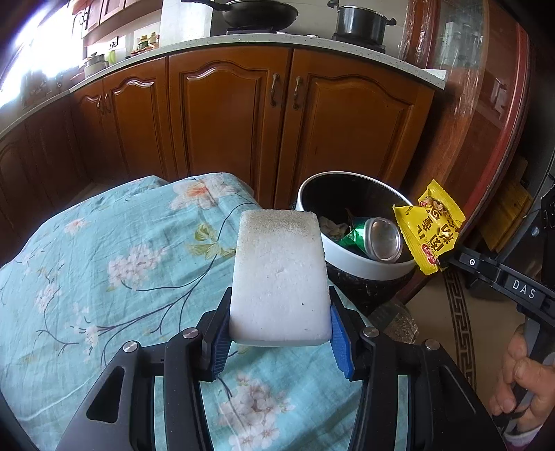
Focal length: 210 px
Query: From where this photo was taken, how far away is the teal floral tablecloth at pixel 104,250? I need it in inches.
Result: Maybe 8 inches.
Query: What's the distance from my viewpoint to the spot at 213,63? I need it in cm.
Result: It's 47 centimeters away.
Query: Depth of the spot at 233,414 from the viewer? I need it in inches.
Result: It's about 4 inches away.
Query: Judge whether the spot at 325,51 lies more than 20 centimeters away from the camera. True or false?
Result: True.
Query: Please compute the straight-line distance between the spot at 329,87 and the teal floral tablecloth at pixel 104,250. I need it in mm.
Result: It comes to 578 millimeters.
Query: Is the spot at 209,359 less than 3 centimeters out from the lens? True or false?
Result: False.
